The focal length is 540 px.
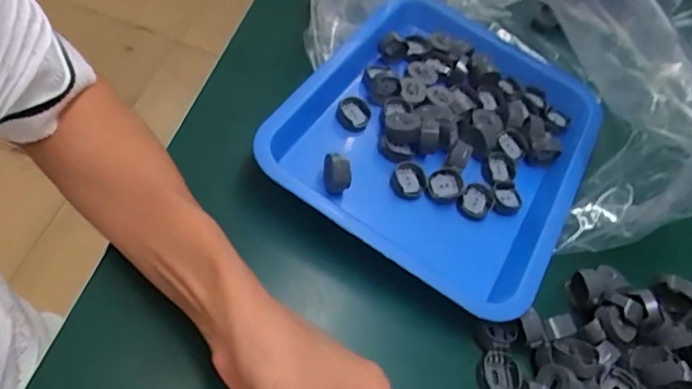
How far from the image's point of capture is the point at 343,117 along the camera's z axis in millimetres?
450

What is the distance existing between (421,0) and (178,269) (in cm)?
37.0

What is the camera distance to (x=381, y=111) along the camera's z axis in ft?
1.56

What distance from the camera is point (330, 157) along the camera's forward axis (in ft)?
1.31

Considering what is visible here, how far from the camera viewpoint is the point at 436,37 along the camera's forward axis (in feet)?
1.70

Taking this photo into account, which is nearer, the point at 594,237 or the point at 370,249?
the point at 370,249

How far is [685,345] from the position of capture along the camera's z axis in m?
0.40

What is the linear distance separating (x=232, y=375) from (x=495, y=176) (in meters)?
0.28

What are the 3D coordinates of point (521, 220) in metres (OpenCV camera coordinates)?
(0.136, 0.020, 0.437)

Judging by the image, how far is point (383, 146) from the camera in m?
0.45

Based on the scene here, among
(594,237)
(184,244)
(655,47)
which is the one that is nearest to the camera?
(184,244)

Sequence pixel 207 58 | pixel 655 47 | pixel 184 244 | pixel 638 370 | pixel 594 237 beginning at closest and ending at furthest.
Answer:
pixel 184 244
pixel 638 370
pixel 594 237
pixel 655 47
pixel 207 58

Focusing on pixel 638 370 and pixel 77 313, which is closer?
pixel 77 313

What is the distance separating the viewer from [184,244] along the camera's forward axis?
0.31 meters

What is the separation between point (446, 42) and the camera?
1.682 ft

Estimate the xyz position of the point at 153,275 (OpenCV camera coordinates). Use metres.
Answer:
(-0.116, 0.049, 0.321)

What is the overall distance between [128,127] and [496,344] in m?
0.28

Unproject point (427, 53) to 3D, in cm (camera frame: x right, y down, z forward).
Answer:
(7.6, -13.2, 51.3)

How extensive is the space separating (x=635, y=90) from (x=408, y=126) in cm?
22.5

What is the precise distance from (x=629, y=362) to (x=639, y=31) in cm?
31.3

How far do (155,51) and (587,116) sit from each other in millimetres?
1224

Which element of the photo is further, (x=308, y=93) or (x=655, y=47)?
(x=655, y=47)

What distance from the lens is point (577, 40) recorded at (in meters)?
0.60
